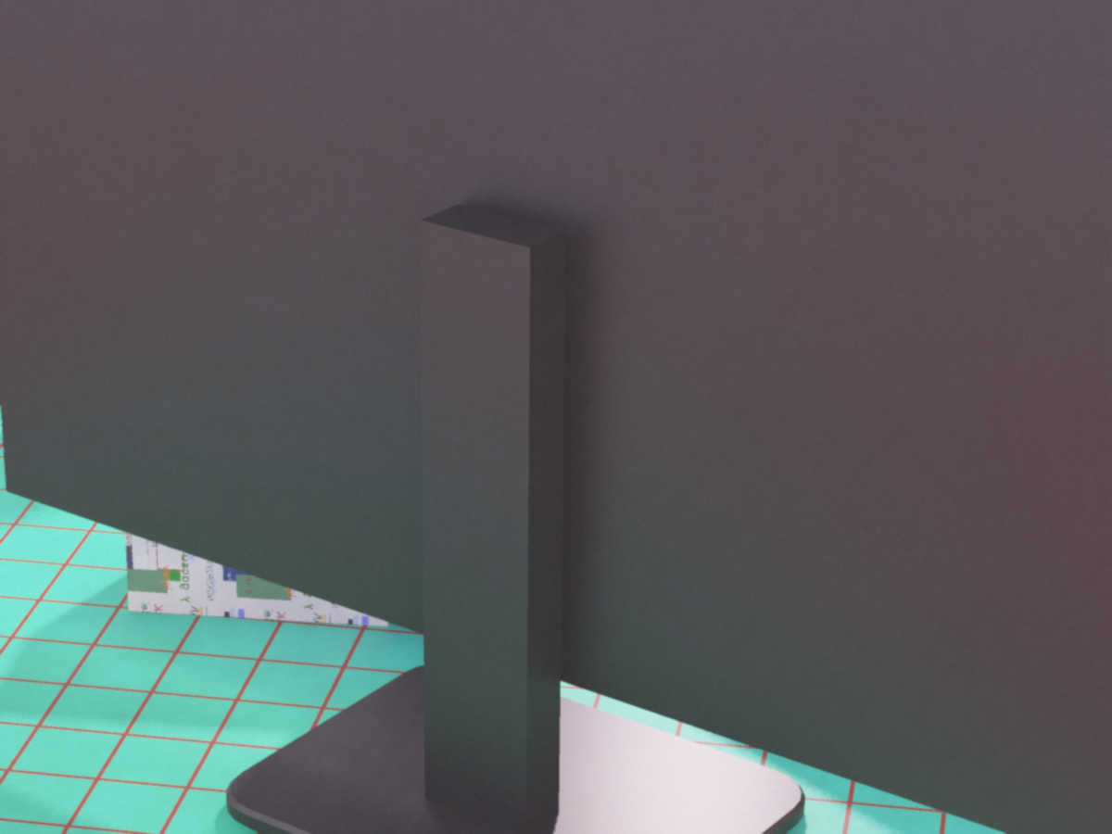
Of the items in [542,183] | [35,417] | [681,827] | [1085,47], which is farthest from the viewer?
[35,417]

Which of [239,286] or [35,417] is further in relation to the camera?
[35,417]

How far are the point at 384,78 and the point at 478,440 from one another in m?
0.155

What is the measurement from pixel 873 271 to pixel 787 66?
0.084 metres

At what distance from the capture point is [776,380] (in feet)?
3.887

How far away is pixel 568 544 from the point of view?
127.5cm

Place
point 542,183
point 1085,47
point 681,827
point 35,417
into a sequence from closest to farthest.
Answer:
point 1085,47 → point 542,183 → point 681,827 → point 35,417

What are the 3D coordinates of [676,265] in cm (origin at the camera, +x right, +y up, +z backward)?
(4.7, 6.0, -119.5)

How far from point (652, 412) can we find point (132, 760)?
0.324m

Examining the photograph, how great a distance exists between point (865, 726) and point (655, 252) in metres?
0.208

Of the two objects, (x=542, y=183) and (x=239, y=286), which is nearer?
(x=542, y=183)

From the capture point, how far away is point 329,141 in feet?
4.205

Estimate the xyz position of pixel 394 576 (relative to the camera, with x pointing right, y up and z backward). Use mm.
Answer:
(-72, -71, -1341)

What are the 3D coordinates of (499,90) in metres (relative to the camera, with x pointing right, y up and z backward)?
(-0.023, 0.132, -1.219)

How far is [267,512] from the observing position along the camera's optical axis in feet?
4.512

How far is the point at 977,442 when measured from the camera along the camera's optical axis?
1.139 metres

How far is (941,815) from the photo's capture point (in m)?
1.346

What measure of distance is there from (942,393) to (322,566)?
13.61 inches

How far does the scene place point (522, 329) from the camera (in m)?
1.217

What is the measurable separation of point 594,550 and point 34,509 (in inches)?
18.64

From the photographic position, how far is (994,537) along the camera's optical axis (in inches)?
45.20

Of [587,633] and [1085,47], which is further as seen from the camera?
[587,633]

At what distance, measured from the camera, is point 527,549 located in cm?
125.3
